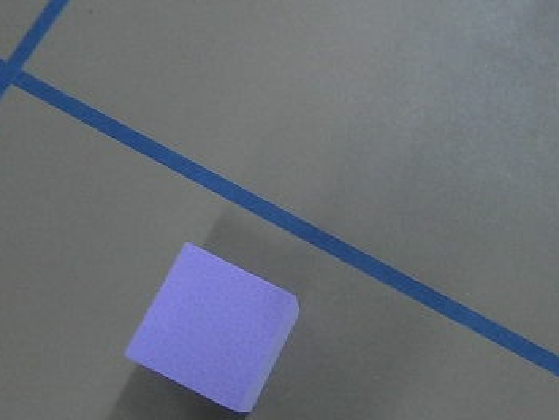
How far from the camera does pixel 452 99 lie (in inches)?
16.86

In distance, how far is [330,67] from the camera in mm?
437

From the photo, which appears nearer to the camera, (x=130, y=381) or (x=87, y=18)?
(x=130, y=381)

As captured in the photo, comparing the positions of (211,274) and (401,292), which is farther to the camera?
(401,292)

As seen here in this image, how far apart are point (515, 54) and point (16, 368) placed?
0.336 metres

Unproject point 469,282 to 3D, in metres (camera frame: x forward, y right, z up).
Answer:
(0.403, 0.107, -0.041)

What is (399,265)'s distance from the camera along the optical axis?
1.337 feet

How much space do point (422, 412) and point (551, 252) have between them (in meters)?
0.117

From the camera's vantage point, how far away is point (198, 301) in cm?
34.9

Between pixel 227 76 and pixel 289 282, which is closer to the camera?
pixel 289 282

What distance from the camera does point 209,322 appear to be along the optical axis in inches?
13.66

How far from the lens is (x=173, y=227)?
420mm

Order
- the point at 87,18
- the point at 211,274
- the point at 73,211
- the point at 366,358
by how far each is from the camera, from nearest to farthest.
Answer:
1. the point at 211,274
2. the point at 366,358
3. the point at 73,211
4. the point at 87,18

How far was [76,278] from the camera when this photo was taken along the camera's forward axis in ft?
1.364

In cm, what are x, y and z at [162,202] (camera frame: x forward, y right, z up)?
(42.3, -6.6, 0.4)

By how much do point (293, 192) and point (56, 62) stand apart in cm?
16.0

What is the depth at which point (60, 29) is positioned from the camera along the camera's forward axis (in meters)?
0.451

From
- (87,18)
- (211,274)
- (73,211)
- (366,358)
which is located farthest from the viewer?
(87,18)

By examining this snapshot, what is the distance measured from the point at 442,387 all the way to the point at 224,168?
0.570 feet

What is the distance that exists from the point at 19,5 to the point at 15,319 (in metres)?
0.187

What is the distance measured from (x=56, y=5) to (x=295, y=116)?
0.159 meters

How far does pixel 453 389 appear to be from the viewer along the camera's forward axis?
15.36 inches

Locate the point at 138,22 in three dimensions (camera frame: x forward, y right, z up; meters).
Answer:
(0.450, -0.084, 0.112)
